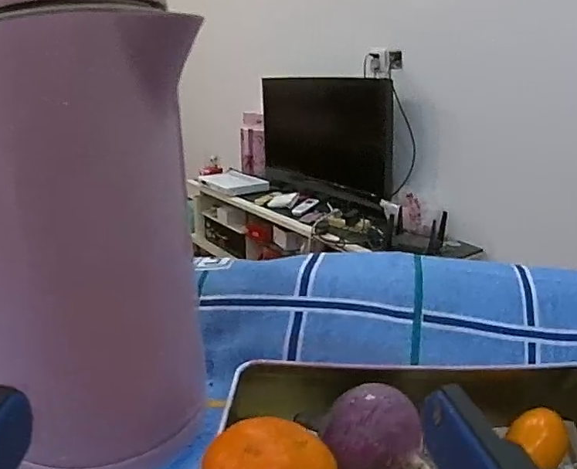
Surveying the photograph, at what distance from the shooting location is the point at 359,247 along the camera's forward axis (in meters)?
1.513

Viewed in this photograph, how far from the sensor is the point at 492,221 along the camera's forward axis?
58.95 inches

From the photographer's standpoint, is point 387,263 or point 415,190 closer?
point 387,263

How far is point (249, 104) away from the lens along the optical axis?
2.580 meters

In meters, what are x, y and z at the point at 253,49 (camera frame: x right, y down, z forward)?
(-0.170, -1.020, 2.459)

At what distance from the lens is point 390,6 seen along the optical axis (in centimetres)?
166.3

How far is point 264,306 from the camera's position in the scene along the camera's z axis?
316mm

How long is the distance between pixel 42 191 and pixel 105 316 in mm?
59

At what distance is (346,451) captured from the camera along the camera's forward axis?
18.3cm

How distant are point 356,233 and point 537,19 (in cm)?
94.3

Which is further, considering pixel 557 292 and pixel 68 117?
pixel 557 292

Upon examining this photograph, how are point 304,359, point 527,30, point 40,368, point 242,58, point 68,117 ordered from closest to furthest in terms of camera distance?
point 68,117 < point 40,368 < point 304,359 < point 527,30 < point 242,58

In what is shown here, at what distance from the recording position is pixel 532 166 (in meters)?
1.343

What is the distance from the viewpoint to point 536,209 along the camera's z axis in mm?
1356

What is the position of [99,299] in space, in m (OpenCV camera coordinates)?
(-0.077, 0.027, 0.182)

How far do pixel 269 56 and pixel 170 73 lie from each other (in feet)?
7.634

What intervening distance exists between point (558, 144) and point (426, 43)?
0.607 meters

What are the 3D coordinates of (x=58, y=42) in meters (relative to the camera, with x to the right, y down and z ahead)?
(-0.081, -0.071, 0.147)

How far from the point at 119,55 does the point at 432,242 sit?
1360mm

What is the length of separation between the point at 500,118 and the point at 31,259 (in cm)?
152.4

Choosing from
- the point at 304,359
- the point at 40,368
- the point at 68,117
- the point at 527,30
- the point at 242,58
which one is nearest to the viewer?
the point at 68,117

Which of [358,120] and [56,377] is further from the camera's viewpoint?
[358,120]

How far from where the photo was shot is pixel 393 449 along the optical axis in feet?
0.594
